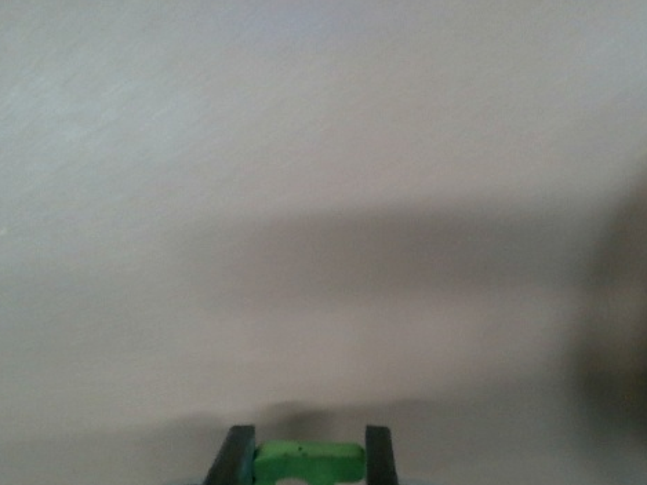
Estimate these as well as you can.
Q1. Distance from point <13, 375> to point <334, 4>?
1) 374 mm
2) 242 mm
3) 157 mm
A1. 3) 157 mm

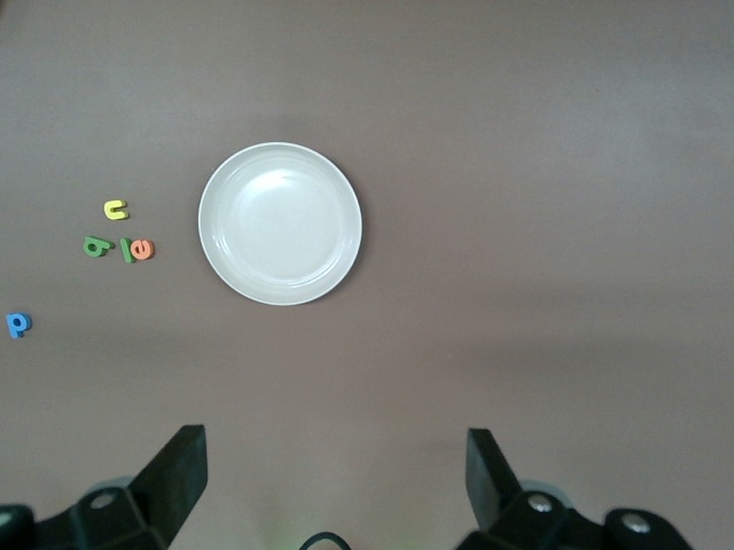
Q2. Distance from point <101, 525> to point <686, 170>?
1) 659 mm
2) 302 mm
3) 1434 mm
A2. 1) 659 mm

